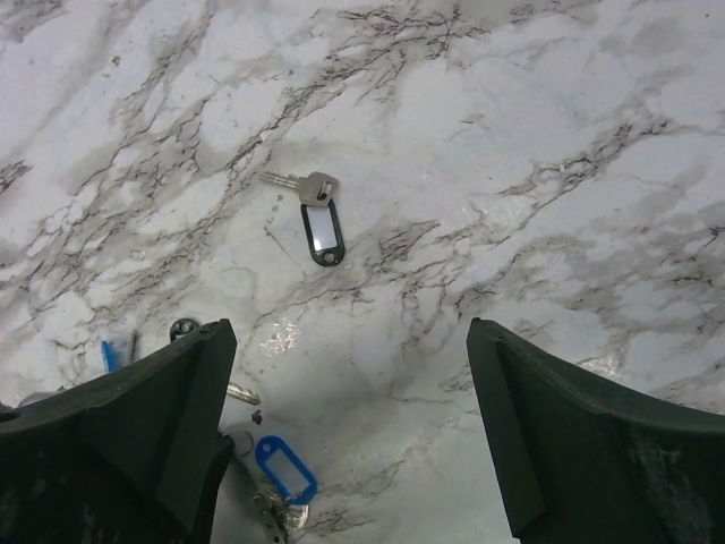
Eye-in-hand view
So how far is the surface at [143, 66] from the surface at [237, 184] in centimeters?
11.8 centimeters
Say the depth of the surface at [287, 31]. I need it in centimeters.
29.9 centimeters
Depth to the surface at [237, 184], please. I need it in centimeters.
30.0 centimeters
